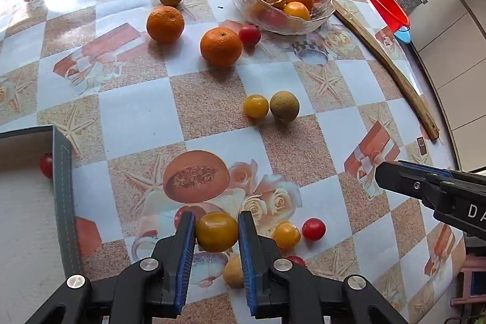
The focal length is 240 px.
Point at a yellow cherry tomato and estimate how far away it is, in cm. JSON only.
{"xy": [254, 104], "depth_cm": 20.0}
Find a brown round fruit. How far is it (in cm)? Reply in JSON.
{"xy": [283, 104], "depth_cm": 19.8}
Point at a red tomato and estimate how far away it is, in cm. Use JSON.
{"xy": [313, 228], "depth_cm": 18.2}
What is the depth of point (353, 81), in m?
0.254
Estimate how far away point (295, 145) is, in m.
0.216
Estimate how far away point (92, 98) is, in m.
0.193
